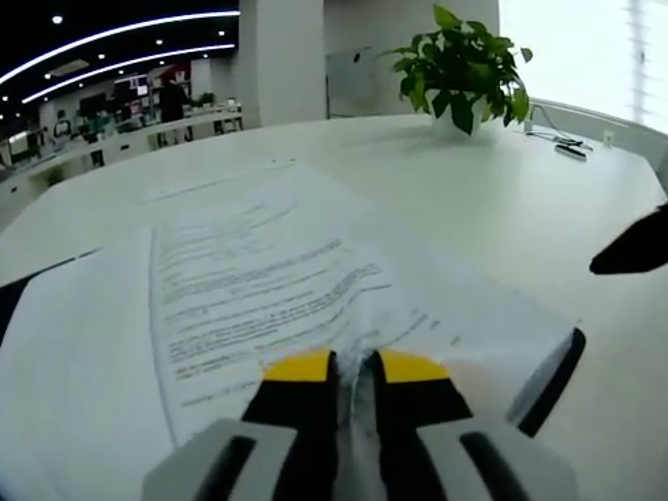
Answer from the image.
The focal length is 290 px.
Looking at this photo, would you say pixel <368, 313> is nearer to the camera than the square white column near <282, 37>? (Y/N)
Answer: Y
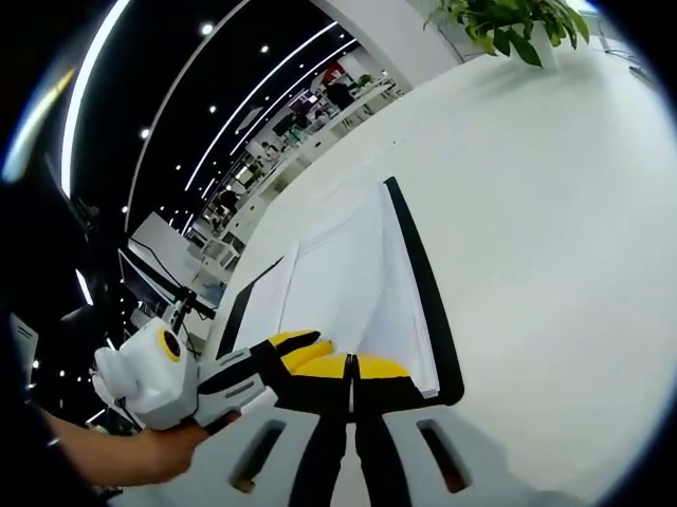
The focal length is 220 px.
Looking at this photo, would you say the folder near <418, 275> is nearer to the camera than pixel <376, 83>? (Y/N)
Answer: Y
